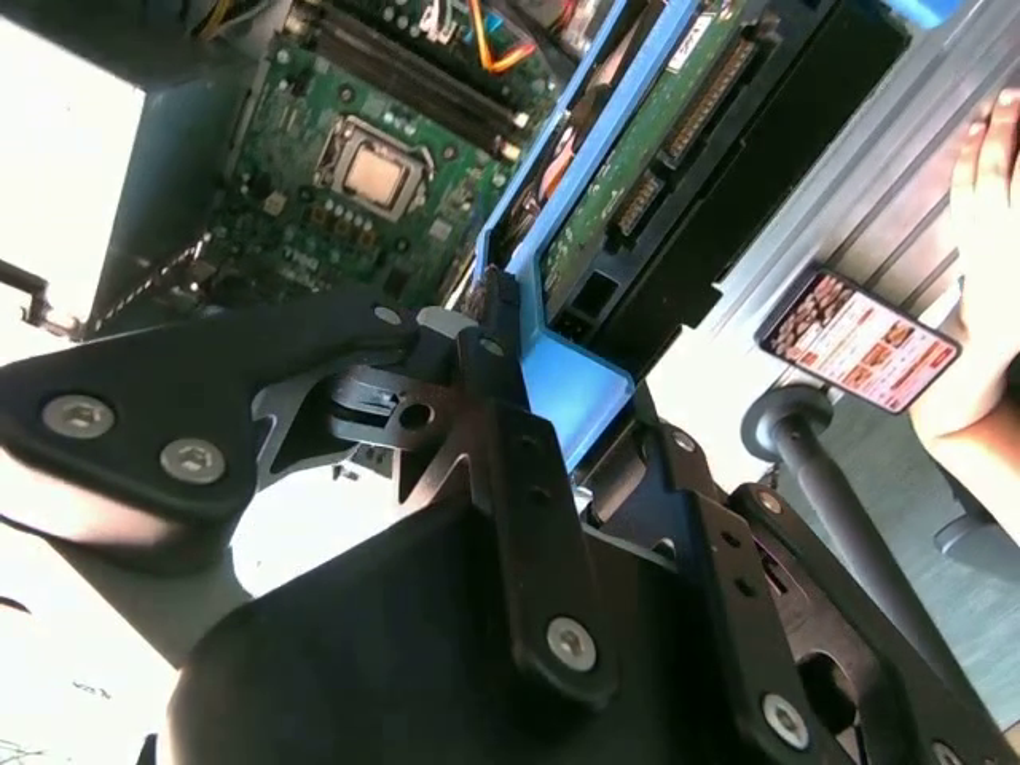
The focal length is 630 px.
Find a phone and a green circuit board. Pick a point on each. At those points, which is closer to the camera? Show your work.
Phone: at (834, 330), depth ~ 49.8 cm
Green circuit board: at (348, 187), depth ~ 43.3 cm
Compare the depths: 43.3 < 49.8
Closer to the camera: green circuit board
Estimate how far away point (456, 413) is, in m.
0.102
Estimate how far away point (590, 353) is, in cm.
12.8
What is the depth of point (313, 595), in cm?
6.3
